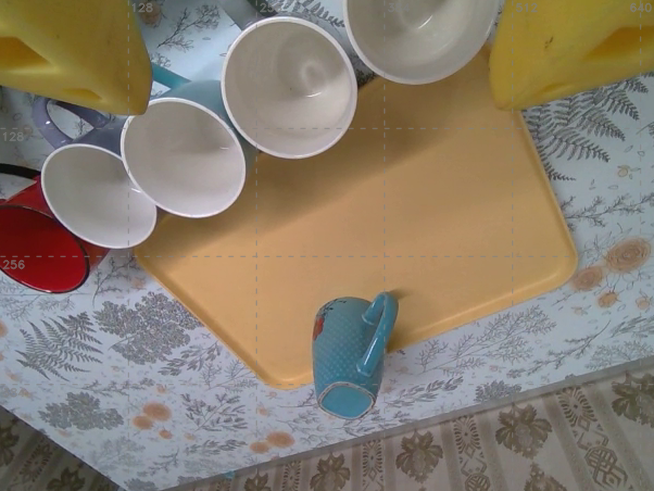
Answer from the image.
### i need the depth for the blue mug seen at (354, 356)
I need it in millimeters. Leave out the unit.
395

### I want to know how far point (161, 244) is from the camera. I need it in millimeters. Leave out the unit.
436

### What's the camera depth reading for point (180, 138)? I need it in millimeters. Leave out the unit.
323

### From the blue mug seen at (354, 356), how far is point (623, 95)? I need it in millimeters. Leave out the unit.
311

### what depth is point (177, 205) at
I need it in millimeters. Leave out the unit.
300

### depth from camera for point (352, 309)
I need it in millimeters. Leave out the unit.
440

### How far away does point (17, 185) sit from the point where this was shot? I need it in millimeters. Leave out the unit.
413

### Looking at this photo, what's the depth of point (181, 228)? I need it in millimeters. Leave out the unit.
424

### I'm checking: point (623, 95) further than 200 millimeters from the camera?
yes

